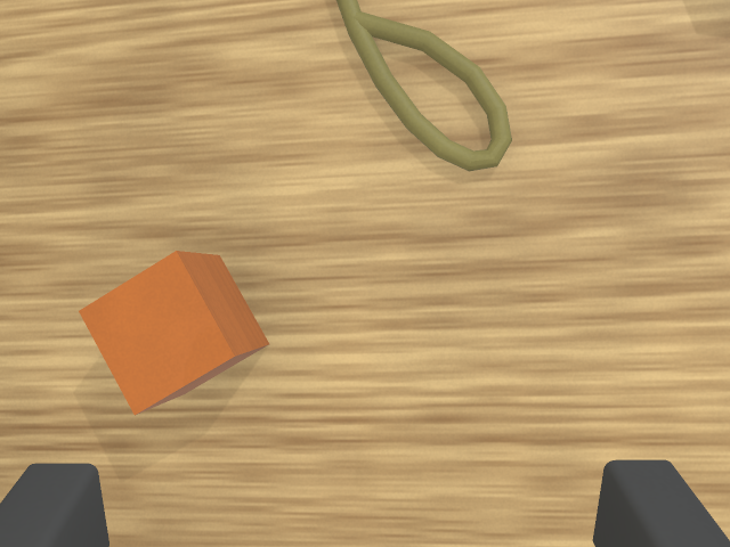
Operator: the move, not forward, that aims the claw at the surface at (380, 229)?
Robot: 0.8 centimeters right and 1.4 centimeters up.
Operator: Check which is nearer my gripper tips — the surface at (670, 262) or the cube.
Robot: It's the cube.
